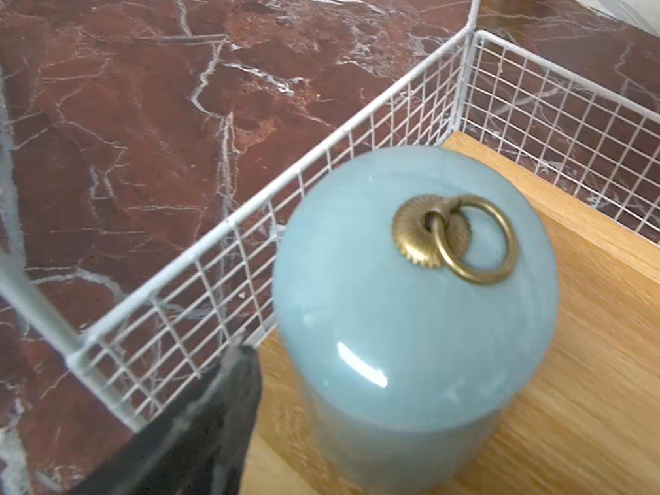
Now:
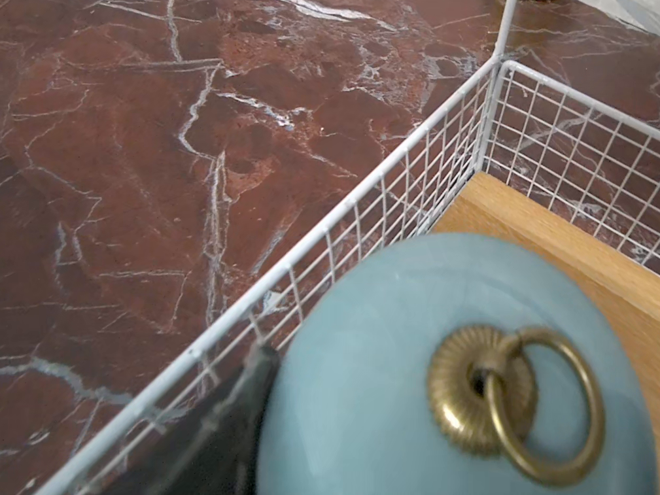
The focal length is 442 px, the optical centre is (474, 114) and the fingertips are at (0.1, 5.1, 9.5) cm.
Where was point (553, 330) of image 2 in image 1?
[482, 198]
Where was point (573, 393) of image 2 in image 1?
[497, 234]
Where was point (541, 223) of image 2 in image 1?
[508, 173]
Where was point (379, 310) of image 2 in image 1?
[360, 189]
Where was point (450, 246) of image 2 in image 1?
[414, 154]
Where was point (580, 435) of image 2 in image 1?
[500, 258]
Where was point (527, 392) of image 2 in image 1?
[463, 233]
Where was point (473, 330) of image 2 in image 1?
[427, 197]
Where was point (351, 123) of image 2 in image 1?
[344, 91]
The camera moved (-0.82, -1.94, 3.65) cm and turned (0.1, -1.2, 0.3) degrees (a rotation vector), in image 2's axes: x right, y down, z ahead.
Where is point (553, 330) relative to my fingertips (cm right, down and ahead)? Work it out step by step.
Match in image 1: (482, 198)
Lens distortion: small
With the camera's turn undone = (482, 198) rotated by (-0.1, 1.2, -0.3) degrees = (492, 199)
Parallax in y = 199 − 330 = -131 px
Pixels from centre = 199 − 114 = 85 px
Depth = (focal length × move down − pixels from centre × move ahead) / parallax = (442 × (-1.94) − 85 × 3.65) / (-131) = (-857.48 − 310.25) / (-131) = -1167.73 / (-131) = 8.9 cm
Right of the camera ≈ 1.6 cm
Down from the camera ≈ 4.1 cm
Offset = (right, down, depth) − fingertips = (1.6, 4.1, 8.9) − (0.1, 5.1, 9.5) = (1.5, -1.0, -0.6) cm
If I closed now, would that point be between the fingertips? maybe
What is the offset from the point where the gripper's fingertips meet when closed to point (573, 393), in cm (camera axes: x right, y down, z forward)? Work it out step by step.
Match in image 1: (497, 234)
Lens distortion: small
With the camera's turn undone = (497, 234) rotated by (-0.1, 1.2, -0.3) degrees = (507, 235)
Parallax in y = 235 − 393 = -158 px
Pixels from centre = 235 − 114 = 121 px
Depth = (focal length × move down − pixels from centre × move ahead) / parallax = (442 × (-1.94) − 121 × 3.65) / (-158) = (-857.48 − 441.65) / (-158) = -1299.13 / (-158) = 8.2 cm
Right of the camera ≈ 1.9 cm
Down from the camera ≈ 4.9 cm
Offset = (right, down, depth) − fingertips = (1.9, 4.9, 8.2) − (0.1, 5.1, 9.5) = (1.8, -0.2, -1.3) cm
If I closed now, would that point be between the fingertips? yes
